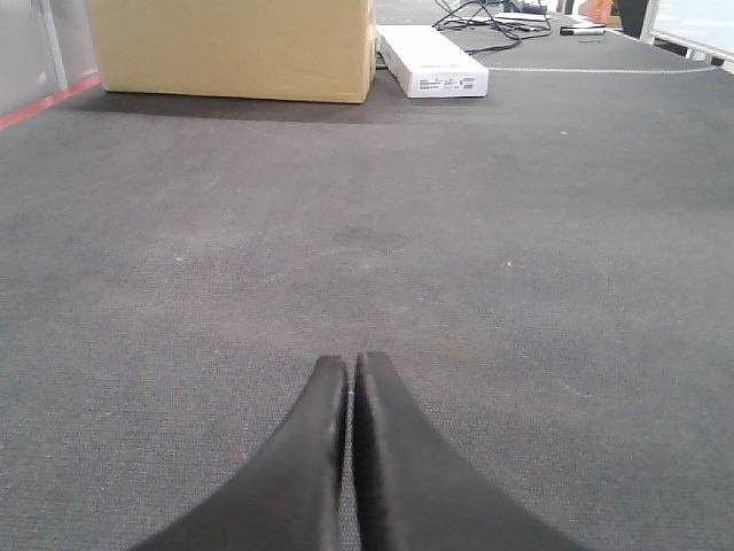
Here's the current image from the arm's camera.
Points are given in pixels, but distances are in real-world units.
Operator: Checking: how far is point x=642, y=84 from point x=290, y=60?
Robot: 27.3 inches
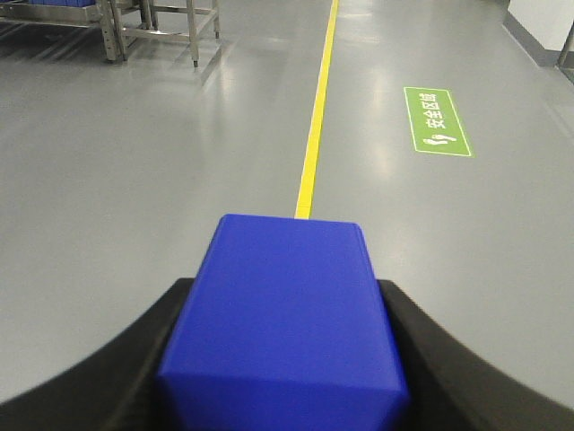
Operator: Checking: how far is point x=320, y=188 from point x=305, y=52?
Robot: 62.4 inches
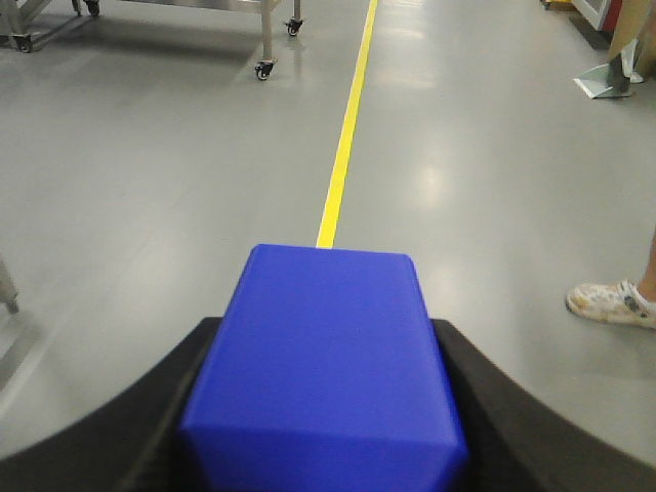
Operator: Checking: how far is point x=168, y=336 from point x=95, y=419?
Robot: 53.0 inches
